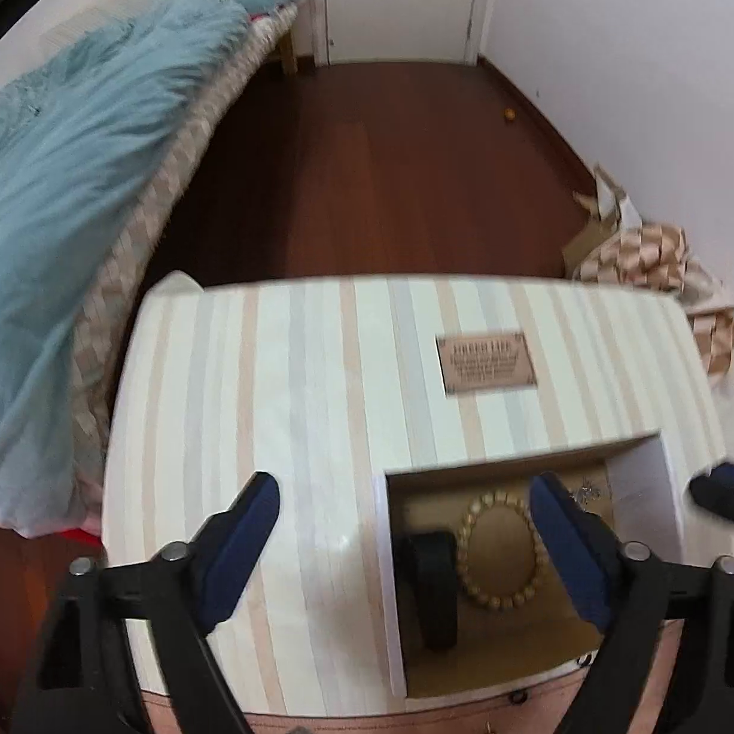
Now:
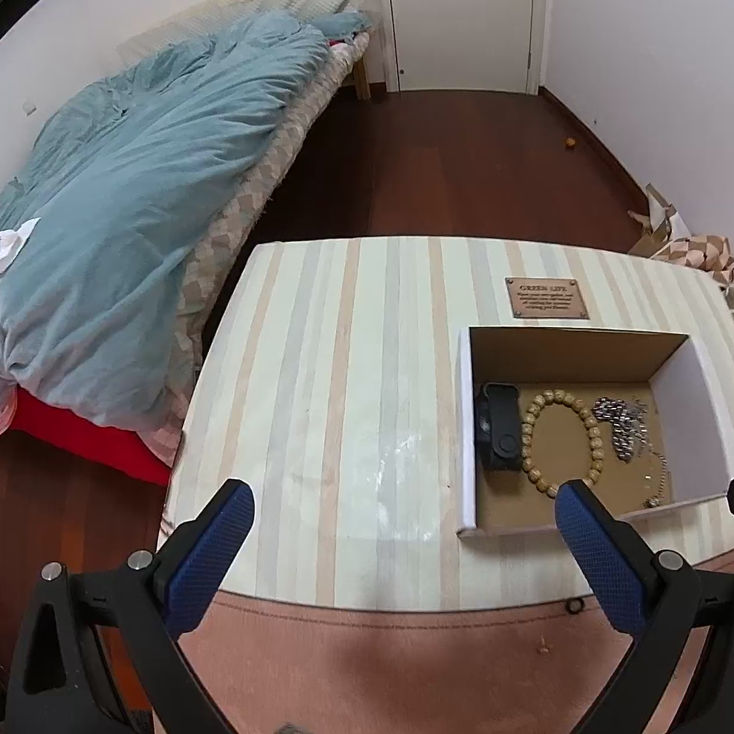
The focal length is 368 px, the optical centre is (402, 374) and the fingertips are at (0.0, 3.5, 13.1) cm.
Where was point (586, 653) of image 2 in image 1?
[531, 731]
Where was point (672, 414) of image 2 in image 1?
[628, 506]
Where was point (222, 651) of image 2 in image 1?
out of view
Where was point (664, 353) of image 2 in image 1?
[625, 442]
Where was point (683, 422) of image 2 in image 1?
[640, 518]
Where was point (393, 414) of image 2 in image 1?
[310, 529]
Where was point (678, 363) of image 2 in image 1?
[641, 457]
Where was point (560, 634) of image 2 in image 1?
[505, 719]
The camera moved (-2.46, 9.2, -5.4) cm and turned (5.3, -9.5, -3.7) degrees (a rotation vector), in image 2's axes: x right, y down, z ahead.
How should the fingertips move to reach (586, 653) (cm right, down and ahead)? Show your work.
Same point in image 1: (531, 731)
Lens distortion: too large to triangulate
Depth: about 17.3 cm
Right of the camera: about 12.6 cm
Down from the camera: about 19.1 cm
From the fingertips = (right, down, depth) - fingertips = (12.6, 19.1, 17.3) - (0.0, 3.5, 13.1) = (12.6, 15.6, 4.2) cm
Is that point where the fingertips would close? no
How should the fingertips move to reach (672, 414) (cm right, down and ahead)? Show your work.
Same point in image 1: (628, 506)
Lens distortion: too large to triangulate
Depth: about 23.1 cm
Right of the camera: about 21.3 cm
Down from the camera: about 3.1 cm
From the fingertips = (right, down, depth) - fingertips = (21.3, 3.1, 23.1) - (0.0, 3.5, 13.1) = (21.3, -0.4, 10.0) cm
Is that point where the fingertips would close? no
